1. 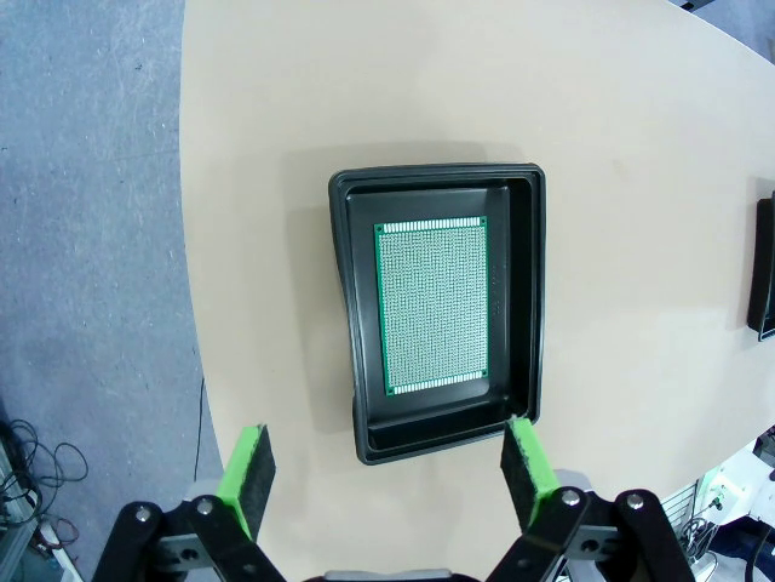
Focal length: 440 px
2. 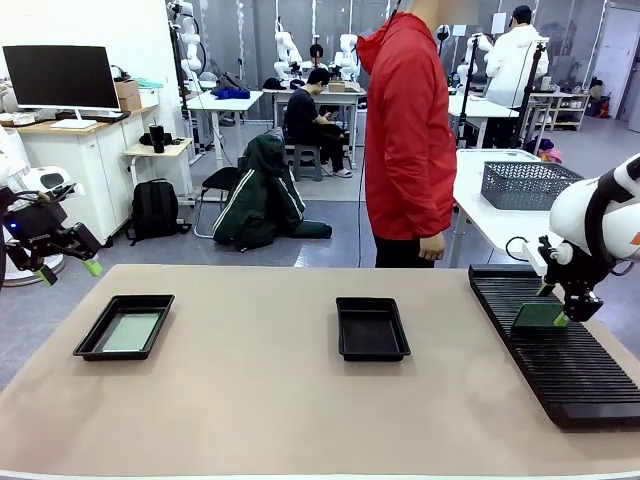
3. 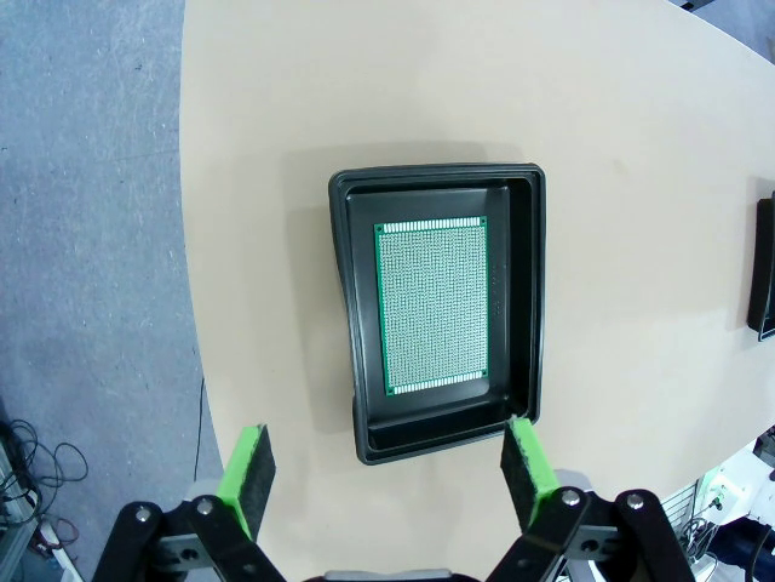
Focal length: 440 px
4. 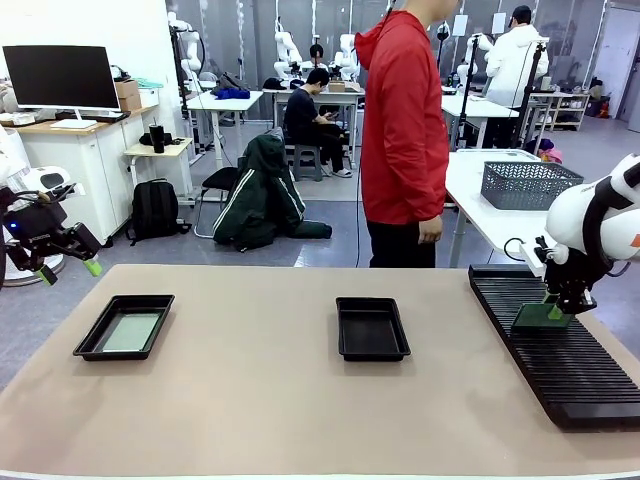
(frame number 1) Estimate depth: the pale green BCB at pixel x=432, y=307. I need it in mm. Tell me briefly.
The pale green BCB at pixel x=432, y=307 is at a depth of 296 mm.

